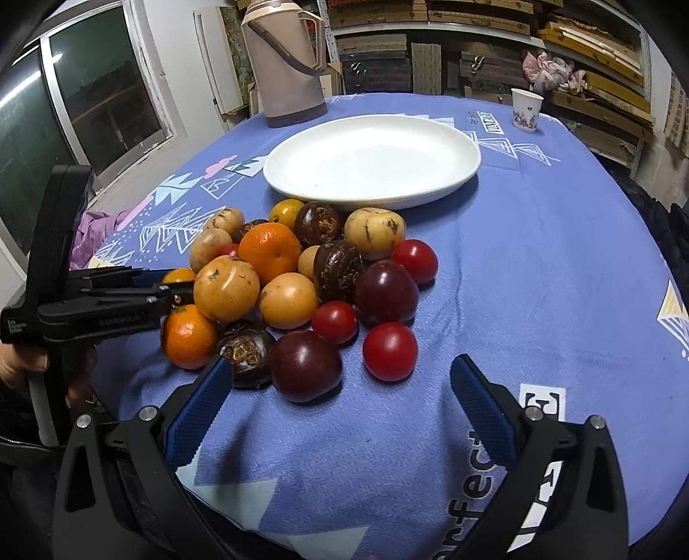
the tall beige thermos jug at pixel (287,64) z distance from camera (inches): 16.3
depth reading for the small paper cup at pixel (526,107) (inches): 13.2
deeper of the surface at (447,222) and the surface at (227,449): surface at (447,222)
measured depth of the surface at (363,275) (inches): 6.0
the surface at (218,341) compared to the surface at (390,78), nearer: surface at (218,341)
